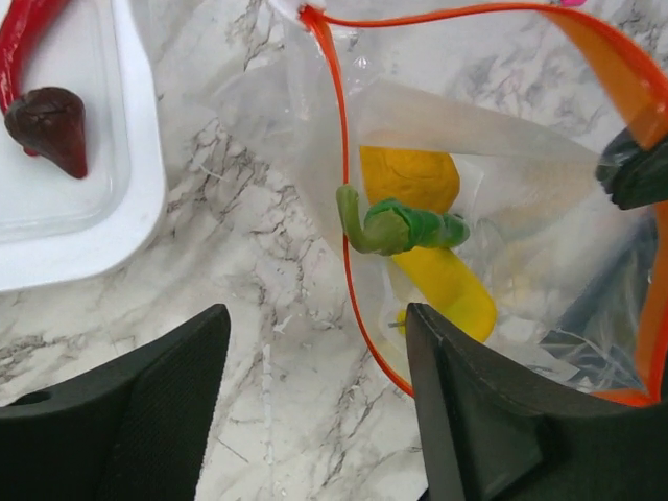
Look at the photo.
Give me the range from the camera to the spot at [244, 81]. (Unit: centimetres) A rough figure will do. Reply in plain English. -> 38 cm.
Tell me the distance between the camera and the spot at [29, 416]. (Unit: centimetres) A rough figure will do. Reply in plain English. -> Looks like 6 cm.
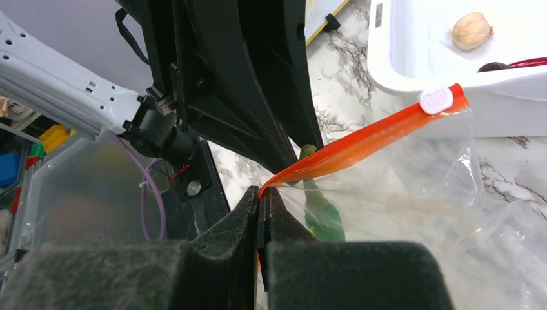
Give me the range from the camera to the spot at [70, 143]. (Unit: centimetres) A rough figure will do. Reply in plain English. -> 78 cm.
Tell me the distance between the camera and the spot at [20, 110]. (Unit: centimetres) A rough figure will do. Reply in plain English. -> Looks like 194 cm.
